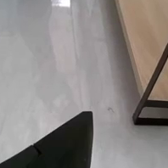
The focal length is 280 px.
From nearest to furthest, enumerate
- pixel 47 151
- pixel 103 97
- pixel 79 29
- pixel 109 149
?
pixel 47 151, pixel 109 149, pixel 103 97, pixel 79 29

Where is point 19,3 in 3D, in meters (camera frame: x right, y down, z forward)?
(-0.105, -0.136, 0.475)

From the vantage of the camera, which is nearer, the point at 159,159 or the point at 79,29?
the point at 159,159

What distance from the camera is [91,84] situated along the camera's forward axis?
1.228ft

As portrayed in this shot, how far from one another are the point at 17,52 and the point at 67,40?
81mm

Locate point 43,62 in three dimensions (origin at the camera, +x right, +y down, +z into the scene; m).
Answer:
(-0.053, -0.030, 0.388)

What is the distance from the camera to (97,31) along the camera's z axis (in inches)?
18.27

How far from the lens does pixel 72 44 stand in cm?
42.6

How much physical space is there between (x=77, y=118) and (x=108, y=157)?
0.217m

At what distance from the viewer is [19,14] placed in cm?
45.3

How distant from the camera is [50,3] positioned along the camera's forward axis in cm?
49.5

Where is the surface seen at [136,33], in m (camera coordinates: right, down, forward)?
(0.079, -0.075, 0.398)

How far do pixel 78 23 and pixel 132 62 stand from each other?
0.153 metres

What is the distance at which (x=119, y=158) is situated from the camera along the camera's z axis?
304mm

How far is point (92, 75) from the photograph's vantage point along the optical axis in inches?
15.21

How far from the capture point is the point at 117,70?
40.3 centimetres

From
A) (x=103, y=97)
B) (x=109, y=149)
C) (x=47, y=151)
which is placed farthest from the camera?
(x=103, y=97)

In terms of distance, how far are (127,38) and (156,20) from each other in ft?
0.275

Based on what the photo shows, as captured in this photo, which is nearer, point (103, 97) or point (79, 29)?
point (103, 97)

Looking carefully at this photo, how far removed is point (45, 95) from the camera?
0.348m

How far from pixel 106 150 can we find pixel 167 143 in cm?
7.9

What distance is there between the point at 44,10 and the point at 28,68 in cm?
14.4
